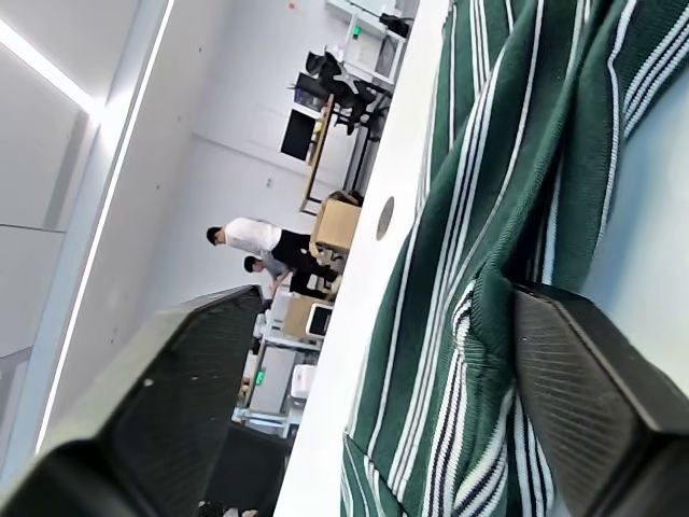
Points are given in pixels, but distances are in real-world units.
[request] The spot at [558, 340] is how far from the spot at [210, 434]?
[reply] Approx. 7.7 cm.
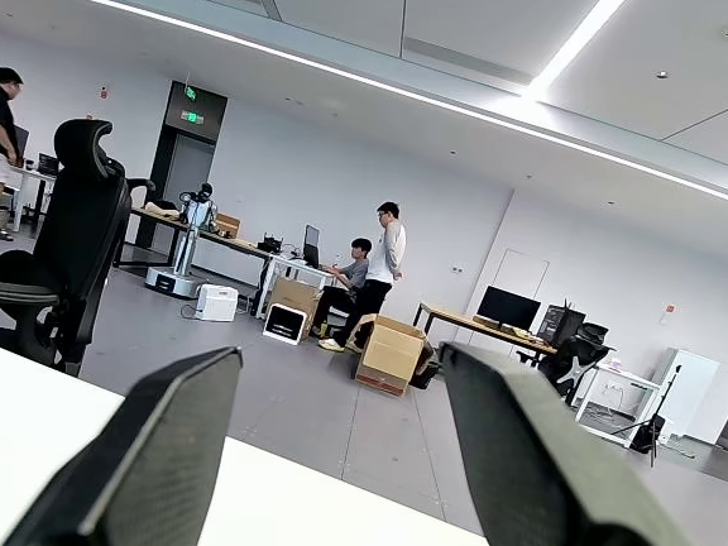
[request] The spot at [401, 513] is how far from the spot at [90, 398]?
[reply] Approx. 37.3 cm.
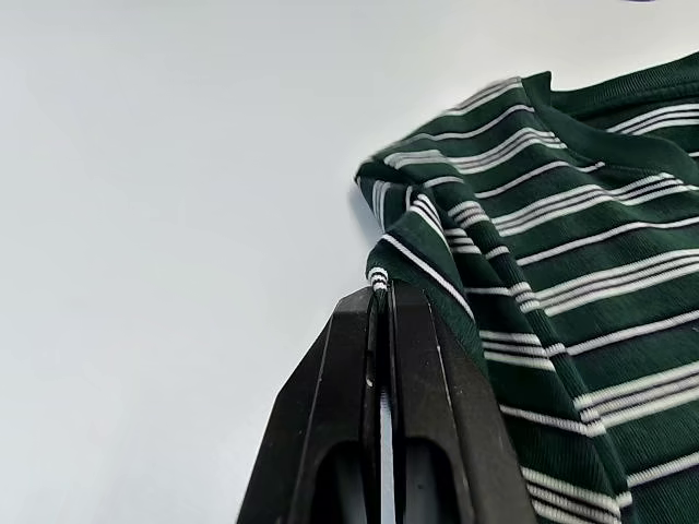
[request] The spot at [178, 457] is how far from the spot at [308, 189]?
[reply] Approx. 13.2 cm.
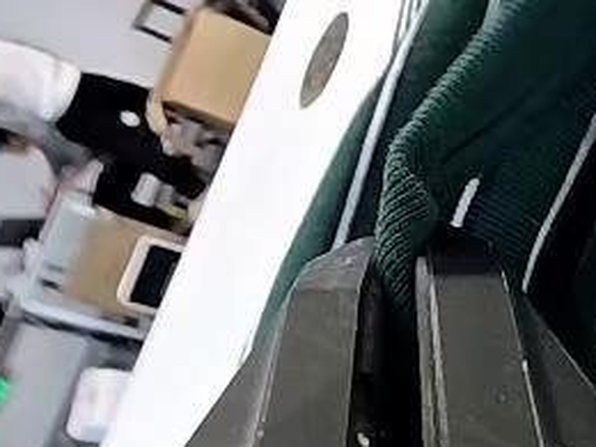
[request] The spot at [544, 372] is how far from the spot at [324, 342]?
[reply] Approx. 2.1 cm.
